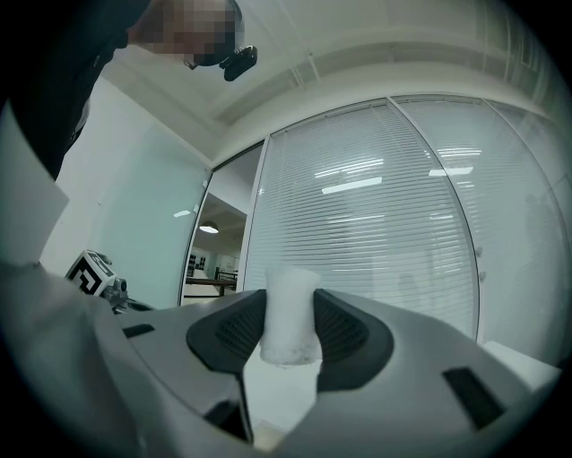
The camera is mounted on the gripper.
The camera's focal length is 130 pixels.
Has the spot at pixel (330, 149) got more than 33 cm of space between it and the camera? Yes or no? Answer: yes
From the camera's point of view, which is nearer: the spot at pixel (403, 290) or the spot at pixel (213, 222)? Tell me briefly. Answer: The spot at pixel (403, 290), it seems.
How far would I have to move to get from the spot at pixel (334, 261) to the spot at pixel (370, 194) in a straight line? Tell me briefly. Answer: Just about 33.6 cm.
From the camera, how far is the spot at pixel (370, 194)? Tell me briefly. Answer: Around 53.4 cm.
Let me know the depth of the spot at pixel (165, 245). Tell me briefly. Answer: Roughly 106.4 cm.
